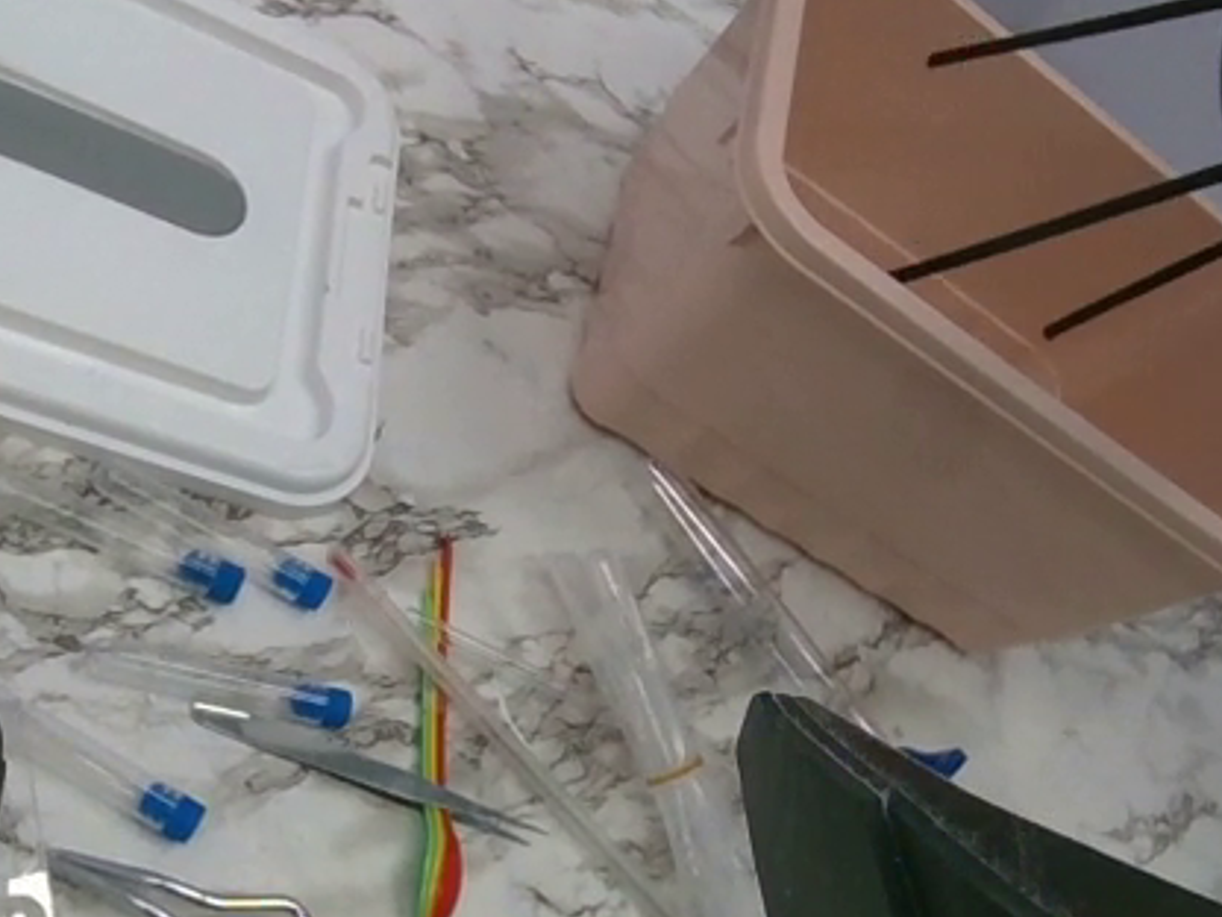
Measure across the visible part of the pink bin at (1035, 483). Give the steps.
Real size ≈ 23.3 cm
Edge pixels: (847, 575), (1125, 132)
Size in pixels = √((1125 - 847)² + (575 - 132)²) = 523 px
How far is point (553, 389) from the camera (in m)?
0.526
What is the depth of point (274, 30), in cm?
50.3
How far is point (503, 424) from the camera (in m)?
0.503
